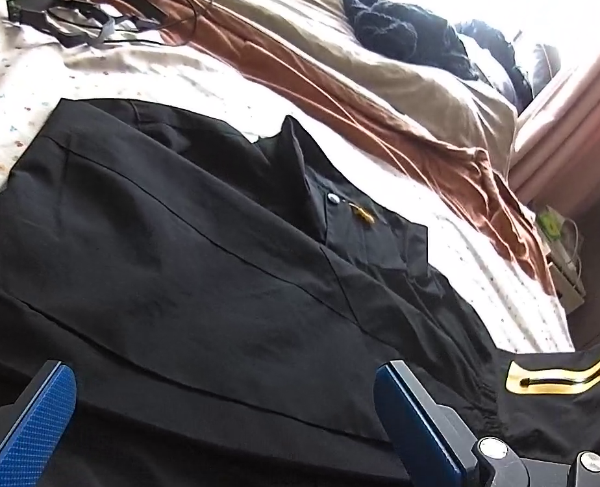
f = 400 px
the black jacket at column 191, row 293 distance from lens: 23.6 centimeters.
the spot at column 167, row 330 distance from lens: 21.0 centimeters.
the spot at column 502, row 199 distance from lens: 88.7 centimeters.
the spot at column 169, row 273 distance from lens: 23.4 centimeters.
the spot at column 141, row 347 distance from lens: 19.3 centimeters.
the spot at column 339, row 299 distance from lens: 32.1 centimeters.
